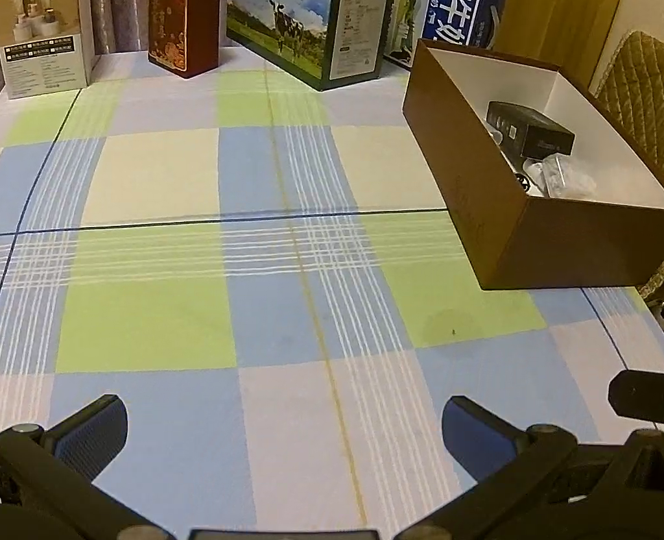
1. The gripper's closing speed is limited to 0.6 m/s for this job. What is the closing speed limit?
The closing speed limit is 0.6 m/s.
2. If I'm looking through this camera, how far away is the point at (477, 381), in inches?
The depth is 14.9 inches.
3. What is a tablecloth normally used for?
Covering and protecting a table
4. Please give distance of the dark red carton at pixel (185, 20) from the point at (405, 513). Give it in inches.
Somewhere around 25.7 inches.
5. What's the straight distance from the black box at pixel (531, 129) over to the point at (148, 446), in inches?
Straight line: 21.5 inches.
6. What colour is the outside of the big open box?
The outside of the big open box is brown.
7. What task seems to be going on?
Possibly picking items from a box
